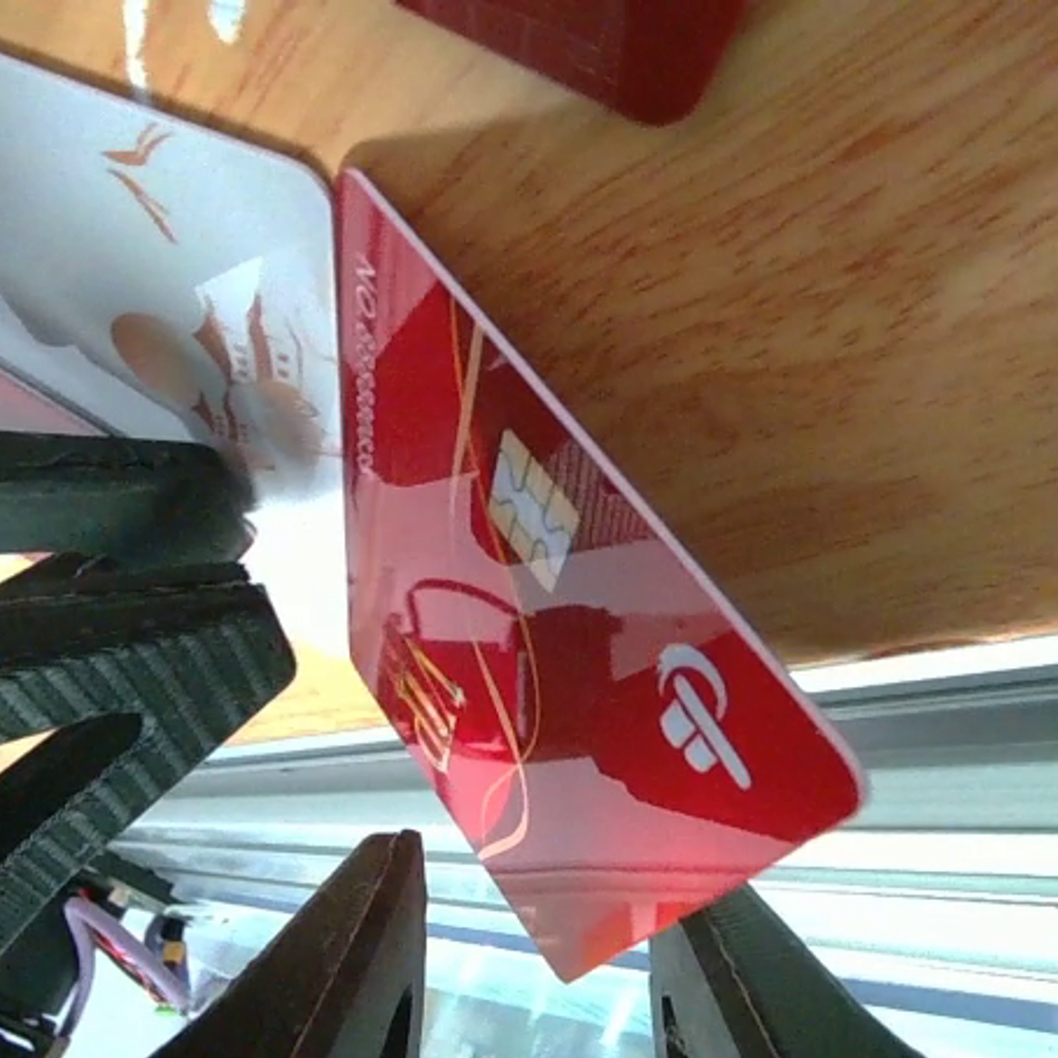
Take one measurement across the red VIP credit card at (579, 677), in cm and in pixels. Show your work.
Actual size ≈ 5.6 cm
Endpoints: (341, 320), (721, 890)
Size in the image = √((721 − 341)² + (890 − 320)²) = 685 px
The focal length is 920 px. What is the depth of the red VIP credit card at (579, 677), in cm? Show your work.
Depth = focal length × actual size ÷ size in the image = 920 × 5.6 ÷ 685 = 7.5 cm
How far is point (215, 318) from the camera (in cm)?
8.2
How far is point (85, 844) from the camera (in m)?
0.092
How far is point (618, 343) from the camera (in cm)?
6.9
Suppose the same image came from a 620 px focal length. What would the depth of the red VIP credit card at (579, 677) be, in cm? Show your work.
Depth = focal length × actual size ÷ size in the image = 620 × 5.6 ÷ 685 = 5.1 cm
